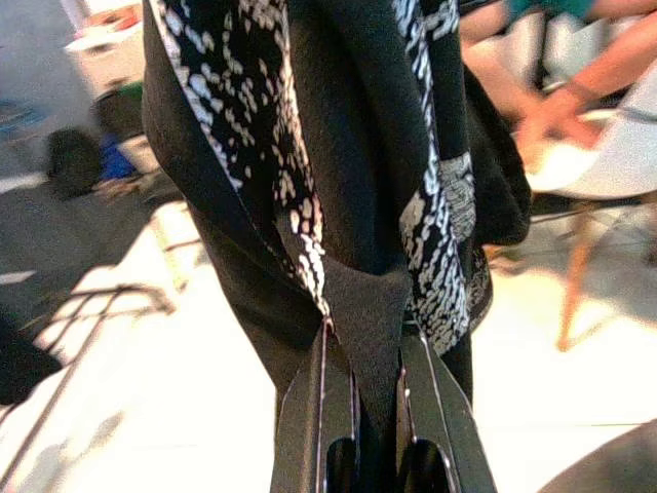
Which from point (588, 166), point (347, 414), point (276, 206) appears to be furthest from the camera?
point (588, 166)

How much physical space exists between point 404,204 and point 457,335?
4.5 cm

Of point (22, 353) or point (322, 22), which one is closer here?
point (322, 22)

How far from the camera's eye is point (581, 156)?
88.2cm

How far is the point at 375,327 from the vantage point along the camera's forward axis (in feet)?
0.256

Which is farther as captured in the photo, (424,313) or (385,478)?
(424,313)

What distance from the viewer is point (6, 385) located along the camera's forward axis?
0.855 meters

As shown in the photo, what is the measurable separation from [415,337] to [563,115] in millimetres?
1001

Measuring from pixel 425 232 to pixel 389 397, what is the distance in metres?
0.044

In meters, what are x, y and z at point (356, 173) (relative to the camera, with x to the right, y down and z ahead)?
(0.005, -0.014, 0.080)

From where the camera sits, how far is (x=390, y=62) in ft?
0.242

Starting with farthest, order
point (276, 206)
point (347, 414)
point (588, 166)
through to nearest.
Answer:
point (588, 166) → point (276, 206) → point (347, 414)

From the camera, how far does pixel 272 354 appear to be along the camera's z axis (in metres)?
0.126

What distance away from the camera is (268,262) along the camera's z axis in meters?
0.107

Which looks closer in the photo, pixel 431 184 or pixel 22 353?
pixel 431 184

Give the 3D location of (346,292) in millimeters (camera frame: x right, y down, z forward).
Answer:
(3, 9, 81)

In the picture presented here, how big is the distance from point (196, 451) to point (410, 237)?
109.0cm

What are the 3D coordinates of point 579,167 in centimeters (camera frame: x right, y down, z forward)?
(48.3, -15.0, 80.2)

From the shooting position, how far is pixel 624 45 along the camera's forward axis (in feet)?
2.740

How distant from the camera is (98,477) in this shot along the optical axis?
100.6 centimetres

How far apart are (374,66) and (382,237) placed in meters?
0.035

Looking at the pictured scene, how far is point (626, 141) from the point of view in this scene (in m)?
0.760
